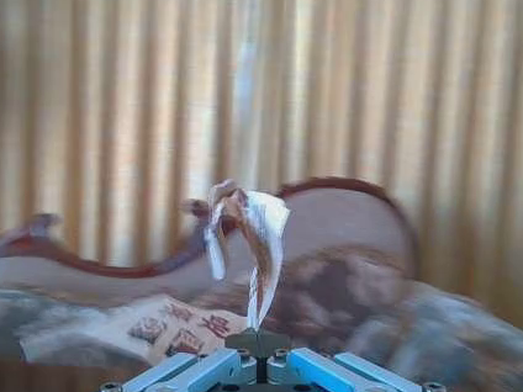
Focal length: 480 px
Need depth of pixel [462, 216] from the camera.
About 2.38 meters from the camera.
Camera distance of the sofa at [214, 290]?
The sofa at [214, 290] sits about 1.54 meters away.
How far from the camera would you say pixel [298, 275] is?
Around 1.50 meters.
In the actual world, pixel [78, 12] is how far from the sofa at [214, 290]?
That's roughly 1.52 meters.
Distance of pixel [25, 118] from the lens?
Maybe 2.25 meters.
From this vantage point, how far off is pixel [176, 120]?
Pixel [176, 120] sits about 2.27 meters away.
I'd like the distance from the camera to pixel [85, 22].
2.24 meters, roughly.
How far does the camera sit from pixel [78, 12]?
Looks like 2.24 meters.
